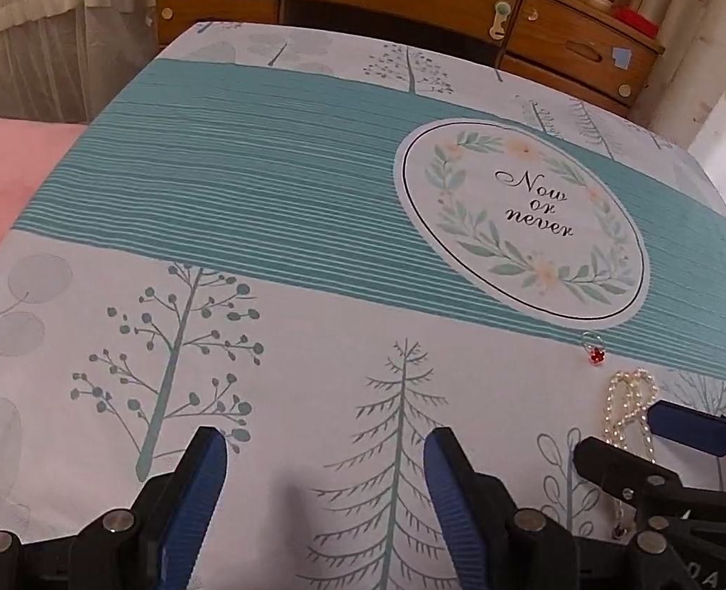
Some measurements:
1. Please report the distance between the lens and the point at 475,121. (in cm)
34.1 centimetres
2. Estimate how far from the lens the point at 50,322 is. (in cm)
17.2 centimetres
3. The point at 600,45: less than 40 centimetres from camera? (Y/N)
N
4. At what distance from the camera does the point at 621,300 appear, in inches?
9.8 inches
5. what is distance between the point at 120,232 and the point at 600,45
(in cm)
97.7 centimetres
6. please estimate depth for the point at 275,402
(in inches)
6.8 inches
